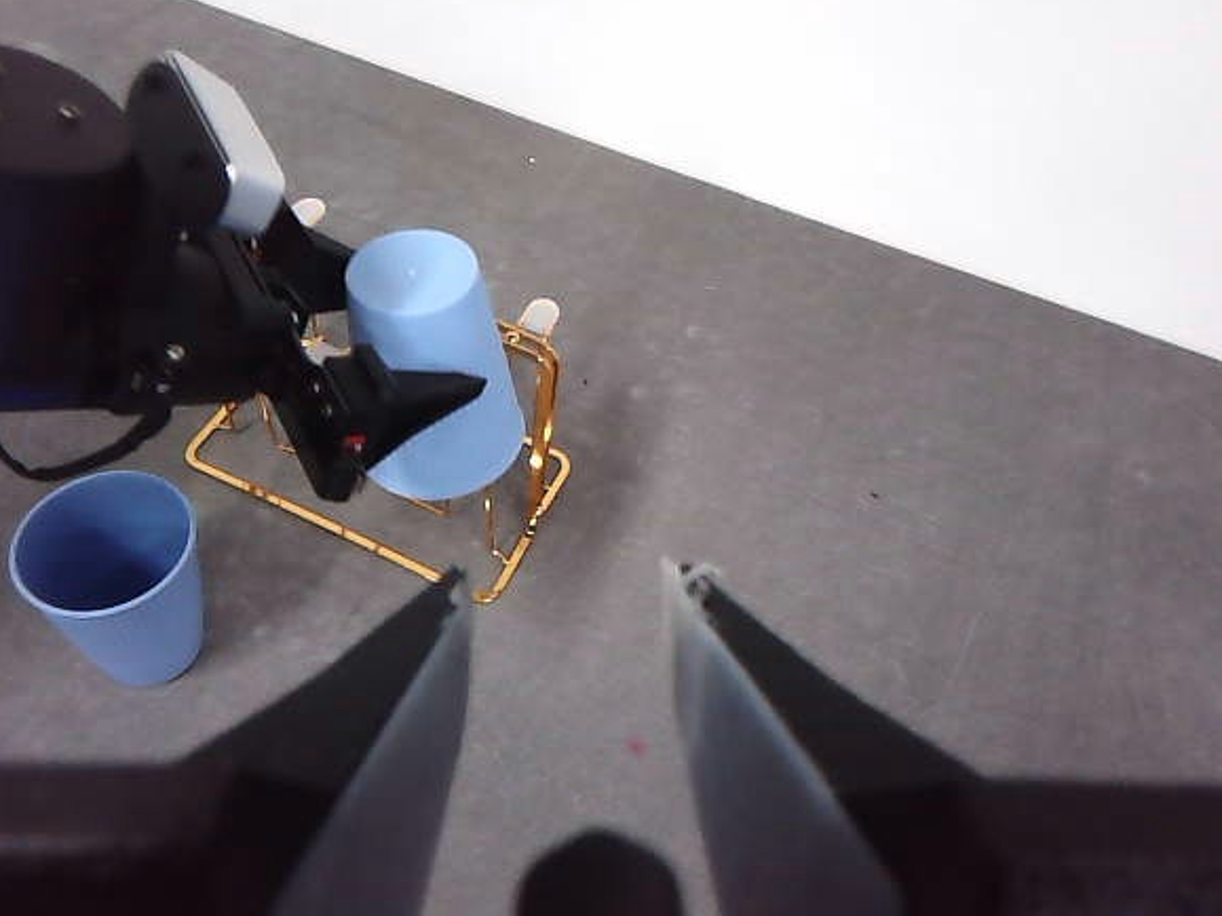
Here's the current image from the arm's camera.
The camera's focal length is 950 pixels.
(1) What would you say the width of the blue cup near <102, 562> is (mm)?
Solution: The real-world width of the blue cup near <102, 562> is close to 108 millimetres.
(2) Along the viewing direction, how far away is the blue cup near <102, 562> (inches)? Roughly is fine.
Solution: The estimated depth of the blue cup near <102, 562> from the camera is 20 inches.
